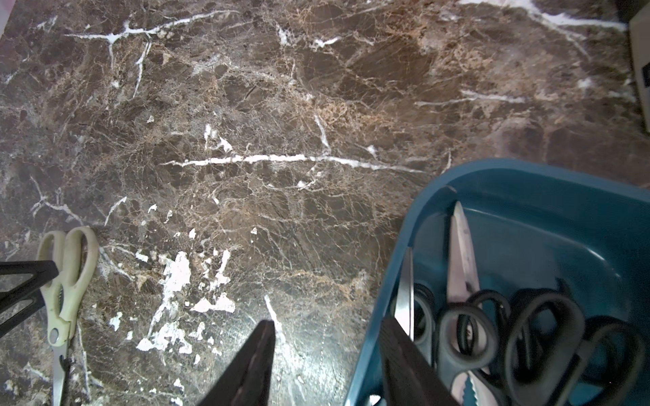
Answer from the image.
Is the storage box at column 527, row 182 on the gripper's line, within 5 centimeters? no
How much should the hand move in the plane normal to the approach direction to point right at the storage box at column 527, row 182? right by 110 millimeters and up by 40 millimeters
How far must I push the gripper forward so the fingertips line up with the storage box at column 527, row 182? 58 millimeters
